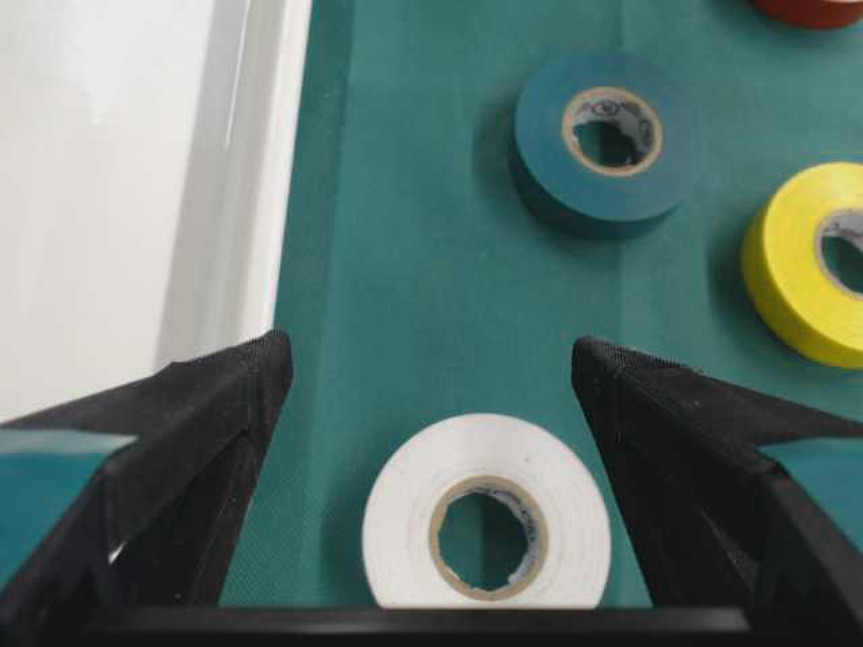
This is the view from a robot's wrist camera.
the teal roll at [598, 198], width About 7.0 cm.
